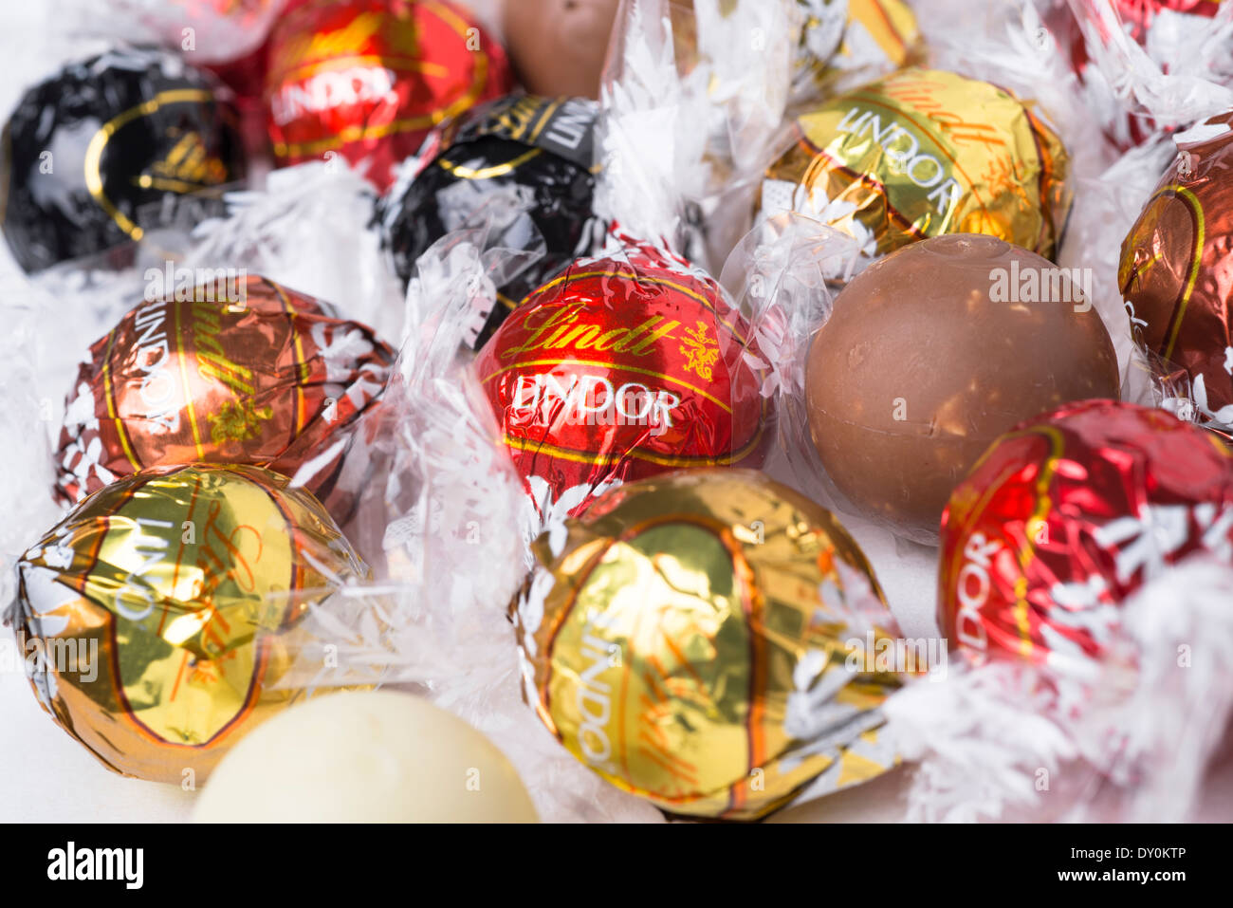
Which object lies further away from the lens, the shiny foil wrapper at pixel (709, 643) or the black foil wrapped chocolate truffle at pixel (504, 194)?
the black foil wrapped chocolate truffle
The shiny foil wrapper at pixel (709, 643) less wide than 4.3 cm? Yes or no?
yes
need width of the black foil wrapped chocolate truffle at pixel (504, 194)
~2.4 cm
What would a ruler say the unwrapped milk chocolate ball at pixel (946, 369) is, lengthwise?
~2.5 cm
Tell which is farther away: the red foil wrapped chocolate truffle at pixel (223, 390) or the unwrapped white chocolate ball at pixel (365, 768).
the red foil wrapped chocolate truffle
